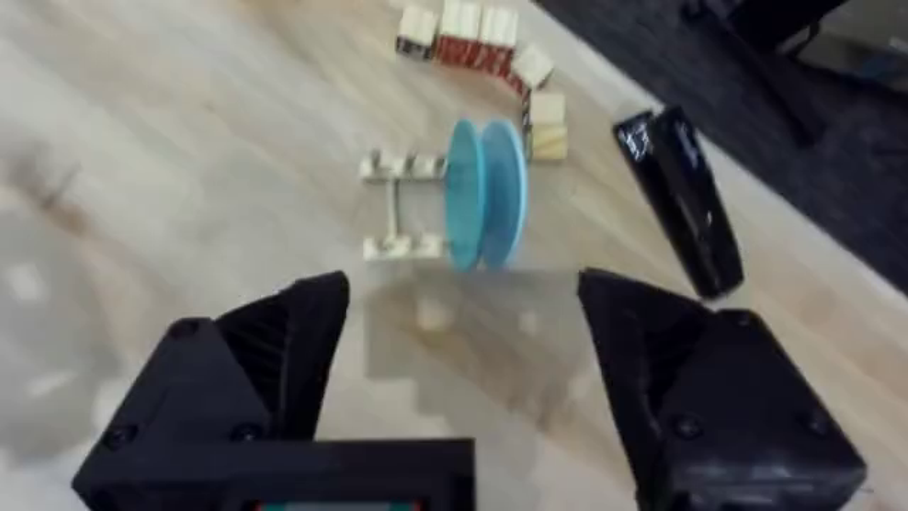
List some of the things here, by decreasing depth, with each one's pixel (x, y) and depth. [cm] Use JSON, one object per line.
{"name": "small wooden block", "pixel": [531, 68], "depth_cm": 44.1}
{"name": "small wooden block", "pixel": [545, 108], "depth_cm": 44.0}
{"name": "small wooden block", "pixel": [544, 142], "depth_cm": 43.7}
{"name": "black stapler", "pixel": [663, 151], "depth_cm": 43.5}
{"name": "small wooden block", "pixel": [417, 27], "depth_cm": 43.1}
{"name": "white plastic bracket", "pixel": [378, 166], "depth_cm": 43.1}
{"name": "small wooden block", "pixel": [498, 29], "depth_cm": 40.9}
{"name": "small wooden block", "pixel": [460, 23], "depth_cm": 40.5}
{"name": "light blue plastic spool", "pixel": [485, 182], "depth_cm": 38.9}

